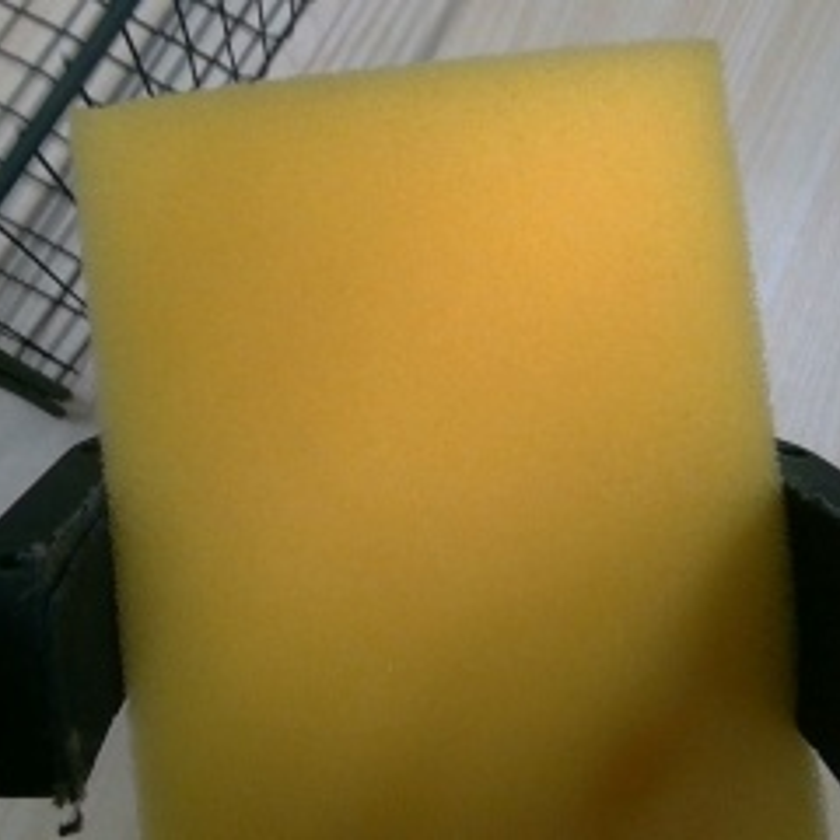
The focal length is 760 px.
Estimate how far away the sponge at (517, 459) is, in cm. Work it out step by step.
Physical span ≈ 6.8 cm
Endpoints: (115, 500), (773, 434)
Span in pixels = √((773 - 115)² + (500 - 434)²) = 661 px
Depth = focal length × physical span / span in pixels = 760 × 6.8 / 661 = 7.8 cm
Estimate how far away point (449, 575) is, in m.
0.073
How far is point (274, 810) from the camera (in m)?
0.075
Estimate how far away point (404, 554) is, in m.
0.073
